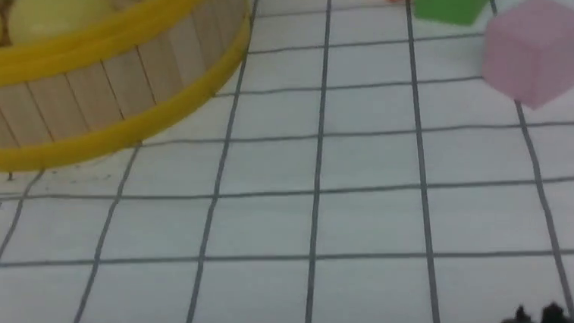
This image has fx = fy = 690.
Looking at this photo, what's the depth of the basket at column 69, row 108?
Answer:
Approx. 0.332 metres.
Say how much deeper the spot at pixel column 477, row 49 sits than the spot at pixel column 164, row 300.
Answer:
Approx. 0.093 metres.
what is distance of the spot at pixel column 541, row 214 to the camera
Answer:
Approx. 0.281 metres.
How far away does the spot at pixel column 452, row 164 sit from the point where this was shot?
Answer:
Approx. 0.307 metres.
